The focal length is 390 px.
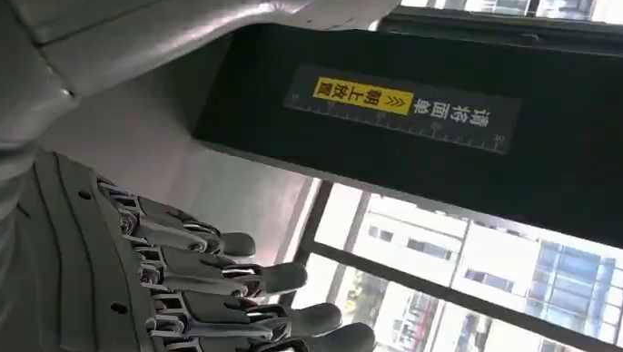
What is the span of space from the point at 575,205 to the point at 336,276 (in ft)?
7.54

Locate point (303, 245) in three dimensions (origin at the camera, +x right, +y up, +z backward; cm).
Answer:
(-5.2, -44.5, -250.5)

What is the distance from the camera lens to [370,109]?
360 mm

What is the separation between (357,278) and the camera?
8.103 feet

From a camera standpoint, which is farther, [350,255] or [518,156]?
[350,255]

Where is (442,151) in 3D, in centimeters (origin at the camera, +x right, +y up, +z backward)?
(10.8, 2.0, -33.0)

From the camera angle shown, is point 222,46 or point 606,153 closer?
point 606,153

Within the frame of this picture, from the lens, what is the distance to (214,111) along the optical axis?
1.355 feet

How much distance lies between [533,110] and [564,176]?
5.7 cm

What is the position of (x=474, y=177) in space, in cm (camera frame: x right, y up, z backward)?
(12.9, -0.1, -31.8)

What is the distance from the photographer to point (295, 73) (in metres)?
0.40

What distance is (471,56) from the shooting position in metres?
0.35

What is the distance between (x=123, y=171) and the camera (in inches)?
13.27

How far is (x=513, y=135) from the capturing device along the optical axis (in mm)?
316

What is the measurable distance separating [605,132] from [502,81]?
0.08 metres

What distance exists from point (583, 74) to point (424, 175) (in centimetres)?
14.1

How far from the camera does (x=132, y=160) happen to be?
344mm

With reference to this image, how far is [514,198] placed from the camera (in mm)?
306

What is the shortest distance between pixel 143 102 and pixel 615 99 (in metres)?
0.38

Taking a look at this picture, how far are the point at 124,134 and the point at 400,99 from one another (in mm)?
242

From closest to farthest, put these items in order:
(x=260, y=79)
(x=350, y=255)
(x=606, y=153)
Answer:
(x=606, y=153) → (x=260, y=79) → (x=350, y=255)

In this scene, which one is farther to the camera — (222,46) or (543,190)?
(222,46)

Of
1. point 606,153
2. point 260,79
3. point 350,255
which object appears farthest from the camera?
point 350,255
